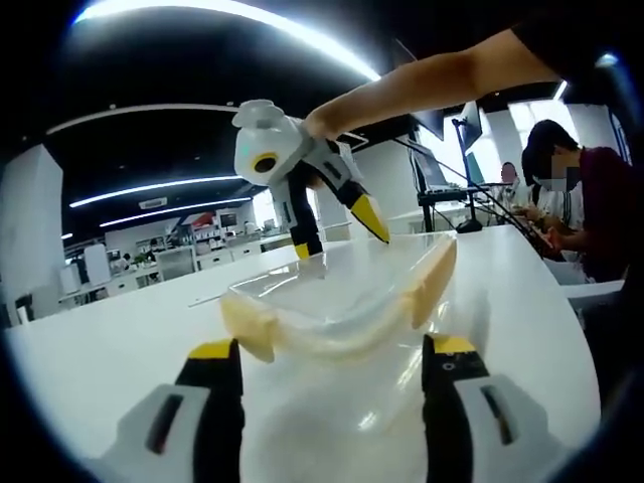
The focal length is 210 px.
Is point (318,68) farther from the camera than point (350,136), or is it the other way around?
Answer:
Point (350,136).
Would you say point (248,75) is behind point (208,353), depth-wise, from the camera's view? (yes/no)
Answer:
Yes.
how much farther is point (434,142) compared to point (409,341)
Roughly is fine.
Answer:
388 cm.
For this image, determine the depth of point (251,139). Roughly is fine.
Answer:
19 cm.
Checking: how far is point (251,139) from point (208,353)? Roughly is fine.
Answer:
19 cm.
